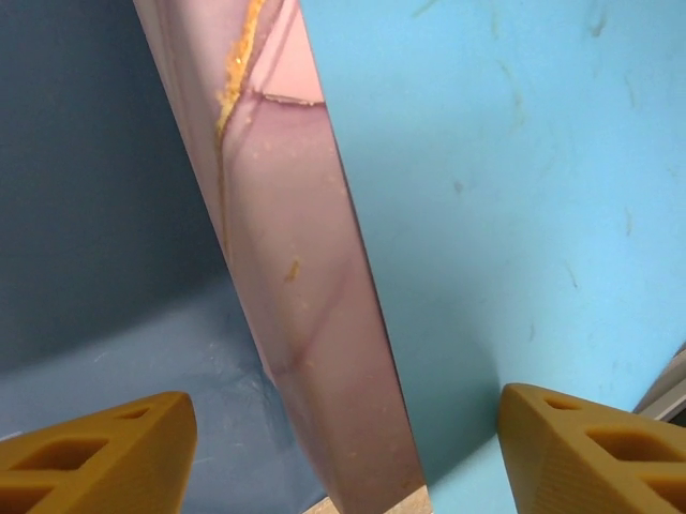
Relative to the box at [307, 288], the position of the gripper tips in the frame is lower.
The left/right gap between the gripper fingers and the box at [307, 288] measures 6mm to the left.
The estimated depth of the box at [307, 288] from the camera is 67mm.
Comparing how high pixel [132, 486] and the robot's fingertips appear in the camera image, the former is lower.
